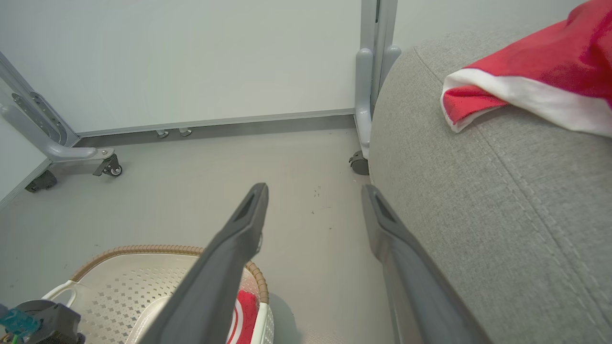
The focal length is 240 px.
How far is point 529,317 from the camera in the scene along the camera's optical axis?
108mm

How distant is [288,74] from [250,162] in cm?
26.0

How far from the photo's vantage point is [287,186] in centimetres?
59.1

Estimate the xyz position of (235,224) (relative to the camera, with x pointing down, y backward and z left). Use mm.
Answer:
(19, -84, 25)

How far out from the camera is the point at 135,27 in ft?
1.77

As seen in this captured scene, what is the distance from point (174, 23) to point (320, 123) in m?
0.46

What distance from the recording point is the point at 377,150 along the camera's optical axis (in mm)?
353

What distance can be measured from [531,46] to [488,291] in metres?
0.17

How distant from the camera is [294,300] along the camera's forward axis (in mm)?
403

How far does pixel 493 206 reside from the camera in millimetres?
142

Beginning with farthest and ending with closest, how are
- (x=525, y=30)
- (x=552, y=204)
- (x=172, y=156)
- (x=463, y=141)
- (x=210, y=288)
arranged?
(x=172, y=156), (x=525, y=30), (x=463, y=141), (x=552, y=204), (x=210, y=288)

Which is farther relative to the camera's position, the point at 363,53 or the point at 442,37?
the point at 363,53

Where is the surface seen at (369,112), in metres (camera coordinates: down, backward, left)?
(-0.158, -0.633, -0.174)

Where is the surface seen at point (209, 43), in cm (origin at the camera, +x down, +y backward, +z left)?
(-31.1, -56.3, 23.1)

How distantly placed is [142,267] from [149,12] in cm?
54.5

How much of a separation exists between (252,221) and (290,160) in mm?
571

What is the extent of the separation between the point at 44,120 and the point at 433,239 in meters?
1.04

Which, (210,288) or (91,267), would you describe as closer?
(210,288)

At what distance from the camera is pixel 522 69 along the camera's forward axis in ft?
0.49

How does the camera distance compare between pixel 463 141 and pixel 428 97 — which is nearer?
pixel 463 141

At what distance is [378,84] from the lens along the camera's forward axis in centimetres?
61.5

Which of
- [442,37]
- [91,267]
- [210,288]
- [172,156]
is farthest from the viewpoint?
[172,156]

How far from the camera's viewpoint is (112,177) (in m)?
0.70
